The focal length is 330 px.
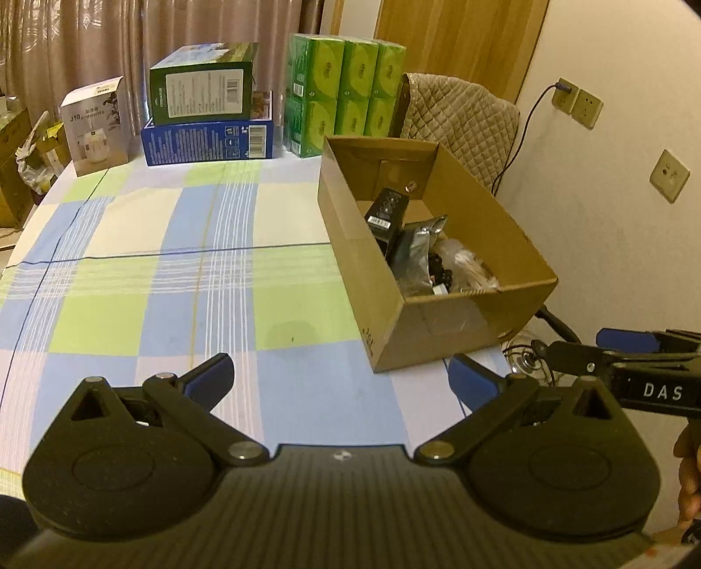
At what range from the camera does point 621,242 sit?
56.5 centimetres

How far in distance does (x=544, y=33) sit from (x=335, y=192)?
888mm

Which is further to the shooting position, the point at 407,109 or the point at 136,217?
the point at 407,109

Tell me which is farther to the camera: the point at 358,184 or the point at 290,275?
the point at 358,184

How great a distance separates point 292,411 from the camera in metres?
0.32

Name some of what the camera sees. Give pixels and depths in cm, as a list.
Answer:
- green box (202, 94): 50.4 cm
- blue flat box (208, 140): 57.9 cm
- white box (98, 125): 47.8 cm

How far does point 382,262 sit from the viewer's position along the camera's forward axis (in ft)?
0.98

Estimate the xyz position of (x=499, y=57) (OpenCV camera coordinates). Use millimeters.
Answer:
(451, -641, 702)

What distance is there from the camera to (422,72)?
28.38 inches

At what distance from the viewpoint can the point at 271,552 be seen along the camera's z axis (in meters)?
0.04

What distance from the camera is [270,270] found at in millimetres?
447

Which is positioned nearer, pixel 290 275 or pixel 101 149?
pixel 290 275

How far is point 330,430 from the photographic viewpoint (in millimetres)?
309

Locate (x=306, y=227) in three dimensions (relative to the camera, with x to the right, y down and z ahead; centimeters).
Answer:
(-5.7, -8.3, 51.8)

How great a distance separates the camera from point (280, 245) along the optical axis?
48.2 centimetres

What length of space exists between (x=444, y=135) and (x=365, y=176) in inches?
16.72

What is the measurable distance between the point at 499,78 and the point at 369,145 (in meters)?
0.62

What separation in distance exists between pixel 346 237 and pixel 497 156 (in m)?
0.76
